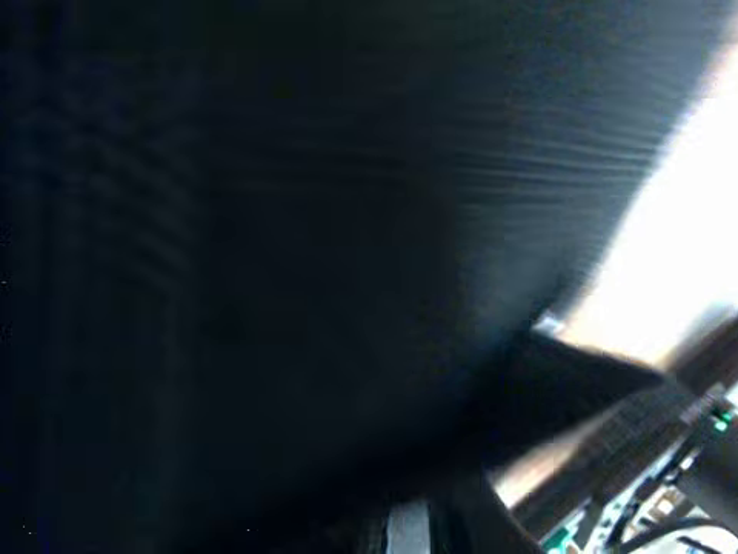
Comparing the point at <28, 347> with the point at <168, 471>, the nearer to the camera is the point at <28, 347>.
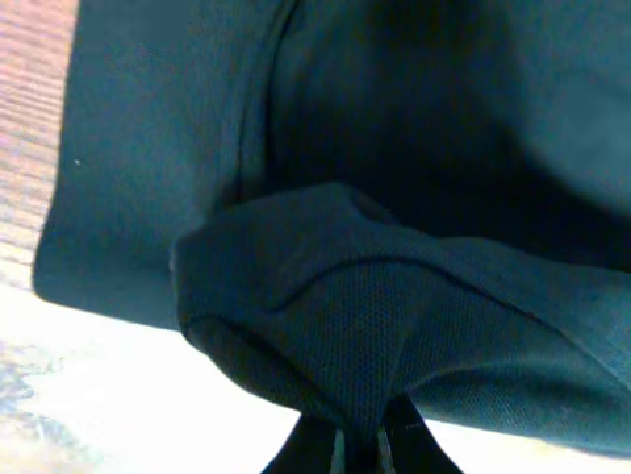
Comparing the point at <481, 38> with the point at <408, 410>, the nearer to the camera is the point at <408, 410>.
